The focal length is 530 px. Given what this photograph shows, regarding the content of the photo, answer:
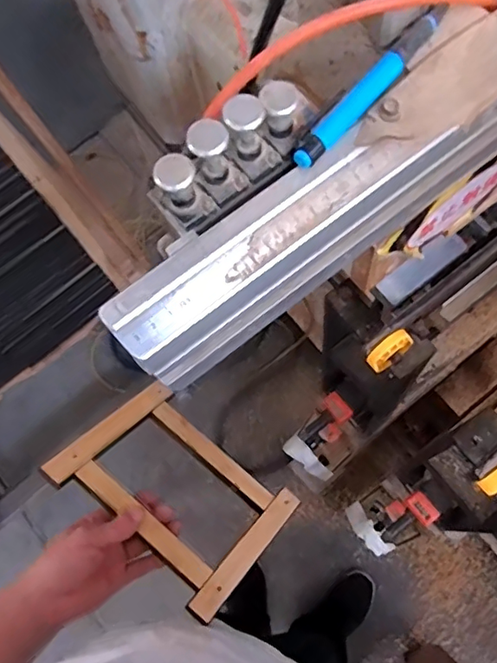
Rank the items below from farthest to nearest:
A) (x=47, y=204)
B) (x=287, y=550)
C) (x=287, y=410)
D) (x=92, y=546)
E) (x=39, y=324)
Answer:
(x=287, y=410), (x=287, y=550), (x=39, y=324), (x=47, y=204), (x=92, y=546)

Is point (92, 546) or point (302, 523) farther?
point (302, 523)

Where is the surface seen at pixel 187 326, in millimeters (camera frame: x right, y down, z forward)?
(-30, -2, 273)

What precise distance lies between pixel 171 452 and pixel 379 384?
89.0 centimetres

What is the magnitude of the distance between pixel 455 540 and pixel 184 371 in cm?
135.0

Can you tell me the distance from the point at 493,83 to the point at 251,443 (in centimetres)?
132.2

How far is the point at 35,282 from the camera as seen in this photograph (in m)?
0.751

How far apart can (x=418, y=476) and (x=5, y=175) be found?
0.777m

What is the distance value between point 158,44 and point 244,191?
0.712 meters

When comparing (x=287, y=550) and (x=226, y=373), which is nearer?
(x=287, y=550)

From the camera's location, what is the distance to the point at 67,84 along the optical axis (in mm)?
2058

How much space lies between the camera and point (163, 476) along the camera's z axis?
153.0cm

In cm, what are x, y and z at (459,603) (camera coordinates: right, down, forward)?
(56.6, 73.2, 133.7)

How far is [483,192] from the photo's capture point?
42.3 cm

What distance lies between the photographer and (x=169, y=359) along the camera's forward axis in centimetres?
28.8

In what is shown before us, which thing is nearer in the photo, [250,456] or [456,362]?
[456,362]

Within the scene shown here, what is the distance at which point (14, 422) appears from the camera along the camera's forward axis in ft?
5.524

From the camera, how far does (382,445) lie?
4.724ft

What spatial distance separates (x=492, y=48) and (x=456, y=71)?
0.083 feet

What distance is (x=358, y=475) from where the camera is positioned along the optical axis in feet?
4.804

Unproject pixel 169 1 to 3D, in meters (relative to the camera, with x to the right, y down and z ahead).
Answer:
(-0.111, -0.474, 0.830)

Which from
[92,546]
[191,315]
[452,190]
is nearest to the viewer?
[191,315]

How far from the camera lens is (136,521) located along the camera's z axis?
55.7 cm
